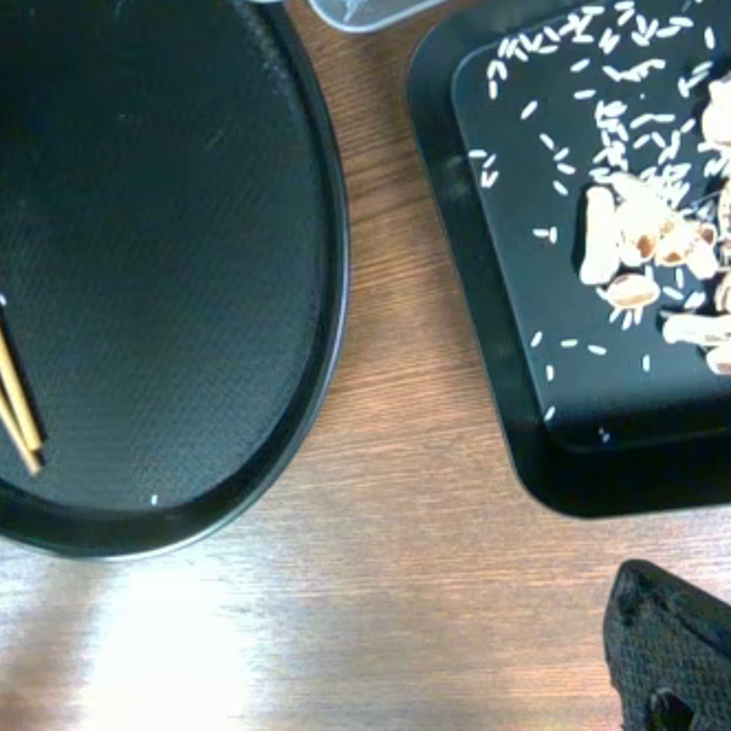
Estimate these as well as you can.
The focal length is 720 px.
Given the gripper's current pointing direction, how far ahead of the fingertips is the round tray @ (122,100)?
27.4 centimeters.

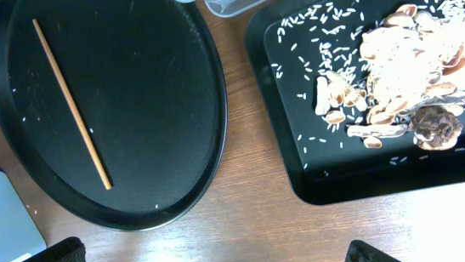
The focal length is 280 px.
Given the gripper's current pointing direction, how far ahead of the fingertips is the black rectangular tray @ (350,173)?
17.8 centimeters.

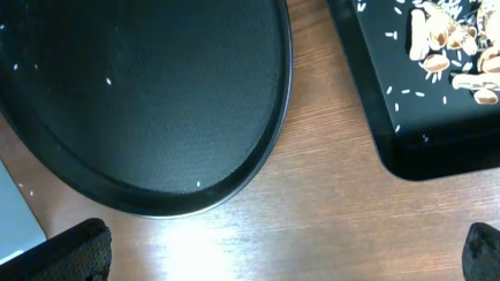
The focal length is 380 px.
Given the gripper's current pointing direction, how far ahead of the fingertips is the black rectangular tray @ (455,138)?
18.0 centimeters.

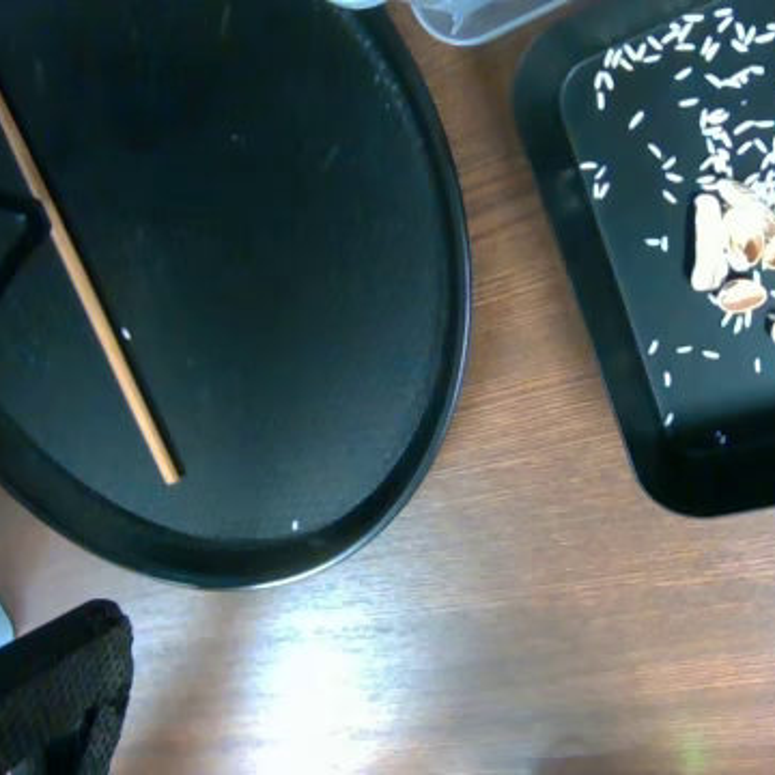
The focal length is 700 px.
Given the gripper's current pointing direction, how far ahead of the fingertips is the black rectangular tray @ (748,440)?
18.5 centimeters.

